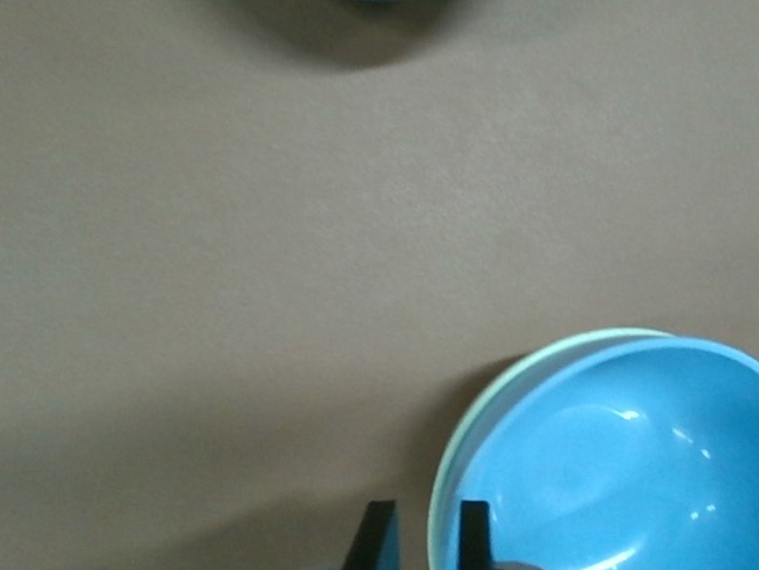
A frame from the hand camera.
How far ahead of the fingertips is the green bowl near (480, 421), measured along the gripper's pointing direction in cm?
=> 3.6 centimetres
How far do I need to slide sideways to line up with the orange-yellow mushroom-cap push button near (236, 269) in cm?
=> Not found
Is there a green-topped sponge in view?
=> No
